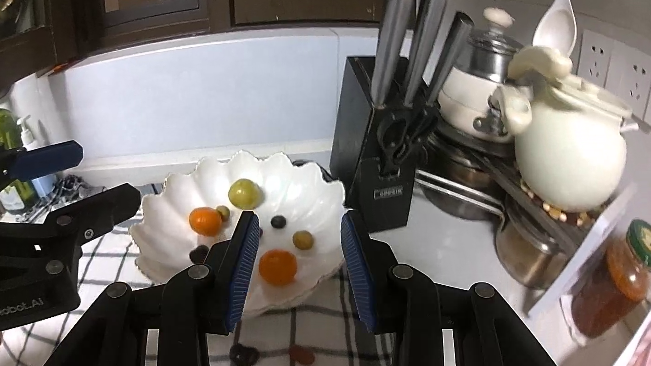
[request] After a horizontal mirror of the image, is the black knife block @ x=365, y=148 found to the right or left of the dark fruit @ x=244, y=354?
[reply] Left.
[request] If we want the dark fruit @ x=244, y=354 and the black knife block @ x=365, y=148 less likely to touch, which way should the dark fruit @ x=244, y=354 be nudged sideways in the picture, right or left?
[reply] Left.
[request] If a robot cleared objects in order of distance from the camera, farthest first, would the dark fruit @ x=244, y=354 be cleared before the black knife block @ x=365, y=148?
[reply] No.
